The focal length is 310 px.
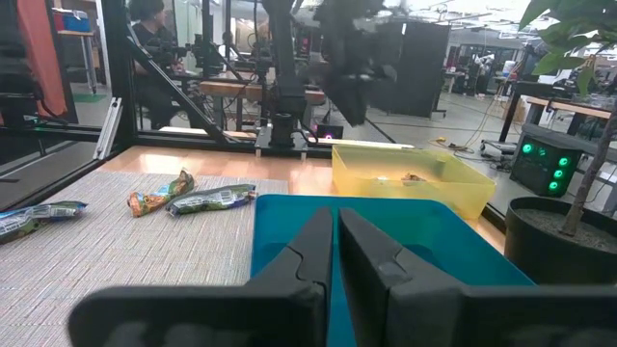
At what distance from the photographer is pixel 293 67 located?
0.707m

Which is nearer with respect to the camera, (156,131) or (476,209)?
(476,209)

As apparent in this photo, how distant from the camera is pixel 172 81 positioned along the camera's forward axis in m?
0.699

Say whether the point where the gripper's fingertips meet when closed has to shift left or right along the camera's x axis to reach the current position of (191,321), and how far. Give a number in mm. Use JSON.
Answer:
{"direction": "left", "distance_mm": 24}

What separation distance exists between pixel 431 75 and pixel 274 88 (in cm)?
428.9

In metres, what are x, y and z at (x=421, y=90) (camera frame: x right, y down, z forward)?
(1.655, -1.195, 4.481)

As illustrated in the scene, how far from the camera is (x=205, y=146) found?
743mm

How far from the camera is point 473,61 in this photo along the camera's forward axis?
169.08 inches

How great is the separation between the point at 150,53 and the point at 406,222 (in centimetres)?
64.5

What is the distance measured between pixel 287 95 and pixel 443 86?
14.462 feet

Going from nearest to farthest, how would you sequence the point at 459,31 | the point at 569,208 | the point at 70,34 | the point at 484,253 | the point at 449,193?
the point at 484,253 < the point at 569,208 < the point at 449,193 < the point at 70,34 < the point at 459,31

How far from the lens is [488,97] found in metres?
4.385

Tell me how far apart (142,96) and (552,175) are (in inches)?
135.26

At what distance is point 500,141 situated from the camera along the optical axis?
3.730 metres

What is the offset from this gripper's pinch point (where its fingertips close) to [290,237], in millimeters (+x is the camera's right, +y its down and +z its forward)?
(-32, 66, 301)

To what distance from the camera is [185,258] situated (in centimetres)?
36.6

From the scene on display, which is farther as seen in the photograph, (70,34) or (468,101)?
(468,101)

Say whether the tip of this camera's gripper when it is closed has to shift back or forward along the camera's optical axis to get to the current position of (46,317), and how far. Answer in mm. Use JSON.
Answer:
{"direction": "forward", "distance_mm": 165}

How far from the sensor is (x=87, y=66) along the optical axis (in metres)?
3.808

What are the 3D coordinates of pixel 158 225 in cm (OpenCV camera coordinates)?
(-20.4, 7.2, 42.8)

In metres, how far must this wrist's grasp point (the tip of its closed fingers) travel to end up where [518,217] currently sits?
0.327

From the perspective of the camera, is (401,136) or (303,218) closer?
(303,218)

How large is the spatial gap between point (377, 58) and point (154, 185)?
433 mm

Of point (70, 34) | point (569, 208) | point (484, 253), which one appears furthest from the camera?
point (70, 34)

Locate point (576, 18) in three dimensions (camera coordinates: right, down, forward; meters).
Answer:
(0.264, -0.151, 0.304)

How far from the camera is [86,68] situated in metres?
3.805

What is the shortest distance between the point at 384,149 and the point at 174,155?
0.460m
